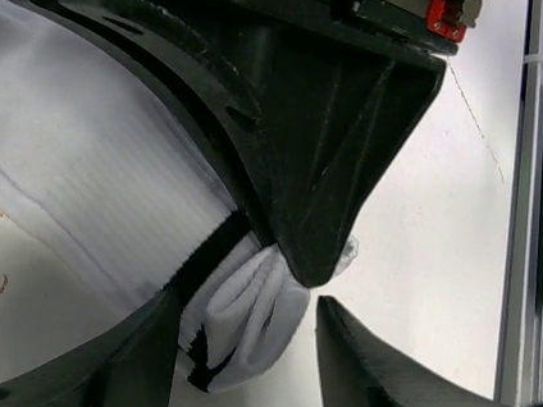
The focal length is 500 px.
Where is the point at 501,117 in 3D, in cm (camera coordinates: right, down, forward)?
(15.4, -5.7, 34.0)

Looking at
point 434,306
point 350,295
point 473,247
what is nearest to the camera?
point 350,295

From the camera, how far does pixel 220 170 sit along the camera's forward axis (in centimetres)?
15.1

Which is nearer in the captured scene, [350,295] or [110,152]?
[110,152]

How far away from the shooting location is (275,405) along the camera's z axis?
0.560 ft

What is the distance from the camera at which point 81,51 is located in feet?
0.580

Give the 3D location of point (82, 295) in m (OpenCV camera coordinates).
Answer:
(-0.057, 0.028, 0.148)

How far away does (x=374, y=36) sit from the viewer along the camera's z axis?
0.118 m

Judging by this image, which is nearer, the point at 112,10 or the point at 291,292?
the point at 112,10

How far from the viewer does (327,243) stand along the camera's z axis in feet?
0.503

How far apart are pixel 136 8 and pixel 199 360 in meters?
0.111

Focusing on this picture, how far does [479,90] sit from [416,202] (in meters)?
0.126

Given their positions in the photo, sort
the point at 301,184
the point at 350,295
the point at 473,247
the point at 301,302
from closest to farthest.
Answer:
1. the point at 301,184
2. the point at 301,302
3. the point at 350,295
4. the point at 473,247

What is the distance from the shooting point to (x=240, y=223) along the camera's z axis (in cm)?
18.3

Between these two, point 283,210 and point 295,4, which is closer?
point 295,4

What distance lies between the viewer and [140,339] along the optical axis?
0.337 feet

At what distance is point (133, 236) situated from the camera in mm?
164

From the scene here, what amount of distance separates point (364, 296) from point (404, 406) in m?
0.147

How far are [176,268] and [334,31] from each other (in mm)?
94

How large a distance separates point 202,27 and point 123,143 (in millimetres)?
87

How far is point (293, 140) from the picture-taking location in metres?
0.126

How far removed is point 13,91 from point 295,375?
13.4 cm

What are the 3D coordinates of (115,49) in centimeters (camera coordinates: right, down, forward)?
(-3.6, -3.6, 11.9)
